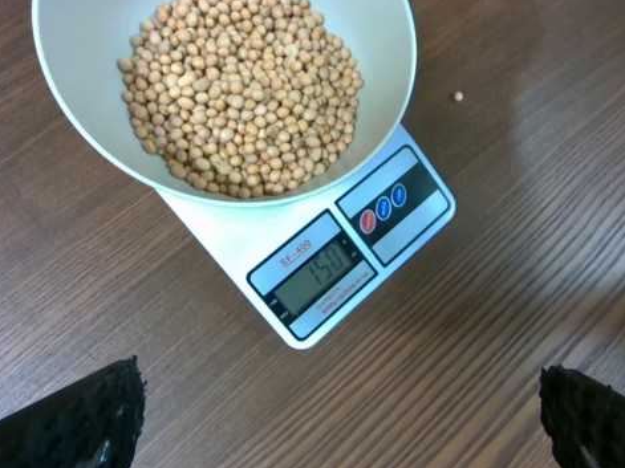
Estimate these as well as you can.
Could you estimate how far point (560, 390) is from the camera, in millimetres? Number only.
88
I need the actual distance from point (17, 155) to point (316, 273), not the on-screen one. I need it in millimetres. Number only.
194
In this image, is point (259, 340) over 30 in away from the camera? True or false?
False
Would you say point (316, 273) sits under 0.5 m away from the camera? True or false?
True
